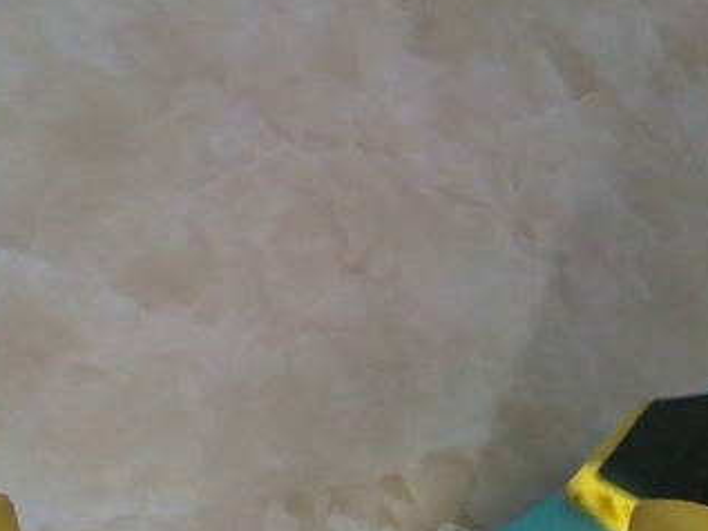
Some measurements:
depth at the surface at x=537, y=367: 33 centimeters
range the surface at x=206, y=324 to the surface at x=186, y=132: 6 centimeters
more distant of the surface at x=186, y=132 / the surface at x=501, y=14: the surface at x=501, y=14
